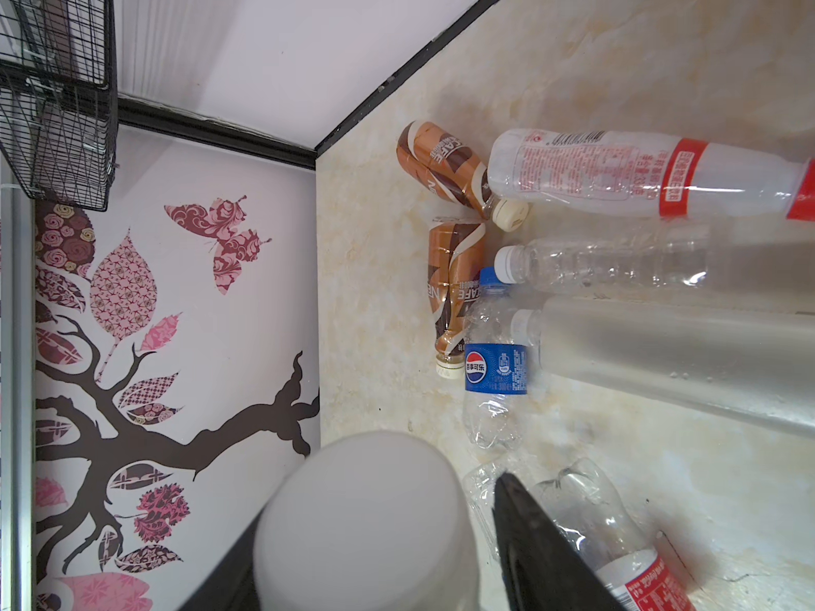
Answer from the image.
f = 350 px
The TCP must translate sideways to align with the white cap at (x=506, y=253), by 10.2cm to the right.
To line up with the Pepsi bottle at (x=492, y=354), the gripper must shift right.
